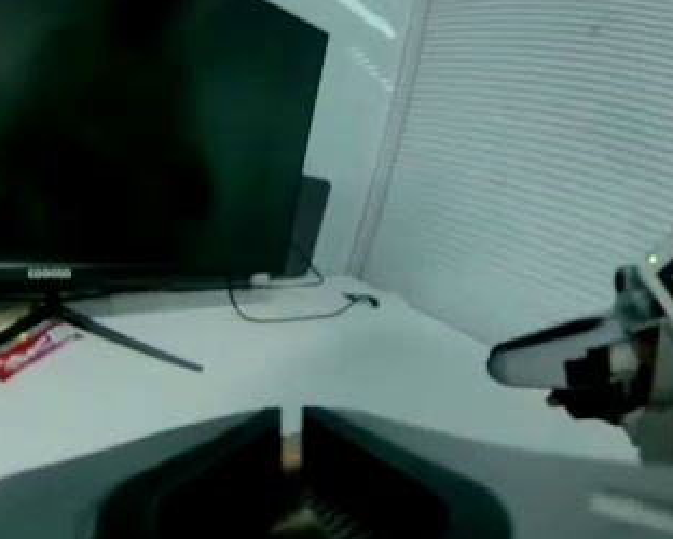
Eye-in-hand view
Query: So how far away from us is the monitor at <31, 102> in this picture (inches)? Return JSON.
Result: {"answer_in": 7.0}
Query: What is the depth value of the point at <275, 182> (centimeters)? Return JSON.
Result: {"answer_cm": 40.1}
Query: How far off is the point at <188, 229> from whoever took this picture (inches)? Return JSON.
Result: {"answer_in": 13.2}
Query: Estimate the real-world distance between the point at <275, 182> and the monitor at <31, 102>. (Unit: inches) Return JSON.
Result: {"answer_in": 11.2}
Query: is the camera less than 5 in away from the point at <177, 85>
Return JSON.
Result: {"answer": false}
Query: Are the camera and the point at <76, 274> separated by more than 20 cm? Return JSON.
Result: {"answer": true}
